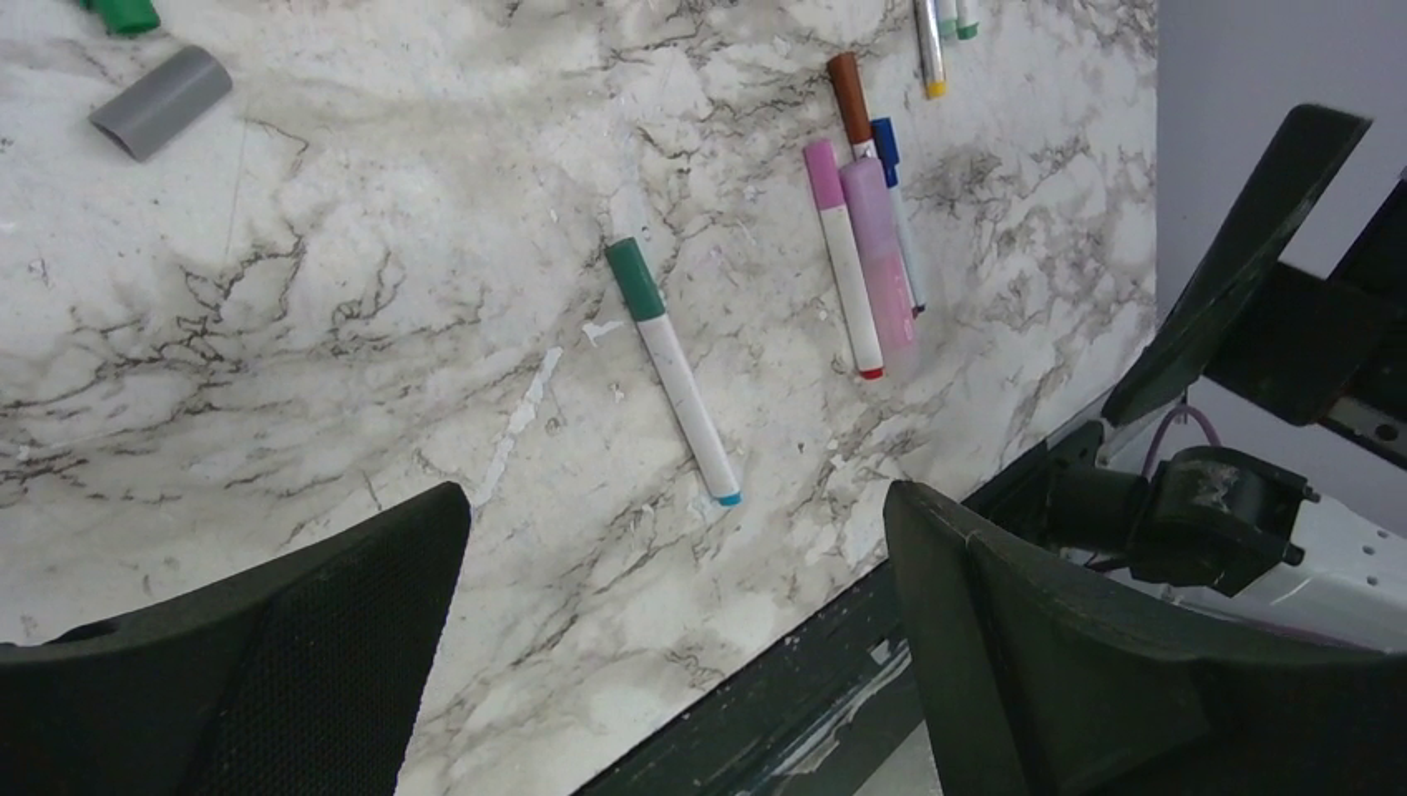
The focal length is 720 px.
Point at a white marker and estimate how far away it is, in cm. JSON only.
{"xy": [623, 252], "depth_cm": 26.6}
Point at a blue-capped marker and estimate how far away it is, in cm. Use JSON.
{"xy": [881, 125], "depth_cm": 35.2}
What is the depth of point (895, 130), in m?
0.380
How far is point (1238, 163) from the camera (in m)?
0.635
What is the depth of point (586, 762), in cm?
28.8
